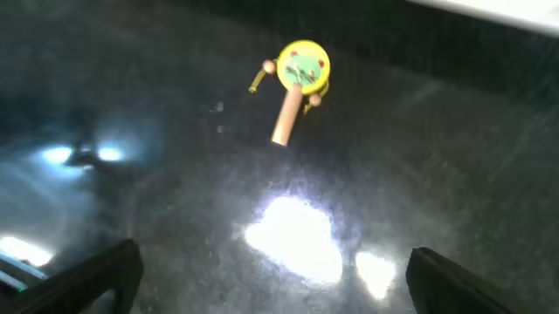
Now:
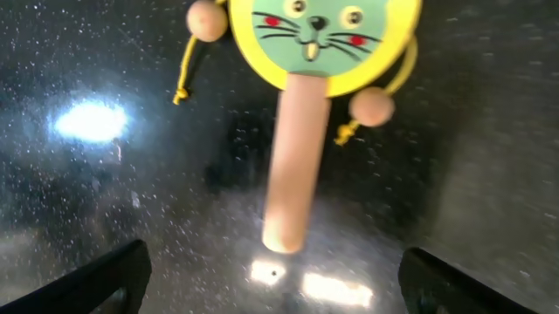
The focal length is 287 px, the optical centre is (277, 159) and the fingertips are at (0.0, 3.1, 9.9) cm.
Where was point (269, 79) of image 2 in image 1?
[285, 85]
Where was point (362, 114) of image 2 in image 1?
[311, 100]
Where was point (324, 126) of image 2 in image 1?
[299, 101]
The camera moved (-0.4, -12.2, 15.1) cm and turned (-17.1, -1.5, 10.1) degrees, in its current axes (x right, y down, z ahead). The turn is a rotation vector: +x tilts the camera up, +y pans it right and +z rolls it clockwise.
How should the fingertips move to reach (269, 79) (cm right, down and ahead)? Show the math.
Match in image 1: (285, 85)
Lens distortion: small
Without the rotation = (285, 85) rotated by (17.1, 1.5, -10.1) degrees = (271, -18)
Disparity in y = -18 − 79 = -97 px
Pixels from centre = -18 − 159 = -177 px
Depth = (focal length × move down − pixels from centre × move ahead) ÷ disparity = (287 × (-12.2) − (-177) × 15.1) ÷ (-97) = (-3501.4 − (-2672.7)) ÷ (-97) = -828.7 ÷ (-97) = 8.5 cm
Right of the camera = (x − centre x) × depth ÷ focal length = (269 − 277) × 8.5 ÷ 287 = -0.2 cm
Down from the camera = (y − centre y) × depth ÷ focal length = (79 − 159) × 8.5 ÷ 287 = -2.4 cm
From the fingertips = (right, down, depth) − fingertips = (-0.2, -2.4, 8.5) − (0.0, 3.1, 9.9) = (-0.2, -5.5, -1.4) cm
Between the fingers? no
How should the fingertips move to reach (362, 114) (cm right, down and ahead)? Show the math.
Match in image 1: (311, 100)
Lens distortion: small
Without the rotation = (311, 100) rotated by (17.1, 1.5, -10.1) degrees = (303, -5)
Disparity in y = -5 − 114 = -119 px
Pixels from centre = -5 − 159 = -164 px
Depth = (focal length × move down − pixels from centre × move ahead) ÷ disparity = (287 × (-12.2) − (-164) × 15.1) ÷ (-119) = (-3501.4 − (-2476.4)) ÷ (-119) = -1025 ÷ (-119) = 8.6 cm
Right of the camera = (x − centre x) × depth ÷ focal length = (362 − 277) × 8.6 ÷ 287 = 2.5 cm
Down from the camera = (y − centre y) × depth ÷ focal length = (114 − 159) × 8.6 ÷ 287 = -1.3 cm
From the fingertips = (right, down, depth) − fingertips = (2.5, -1.3, 8.6) − (0.0, 3.1, 9.9) = (2.5, -4.4, -1.3) cm
Between the fingers? no
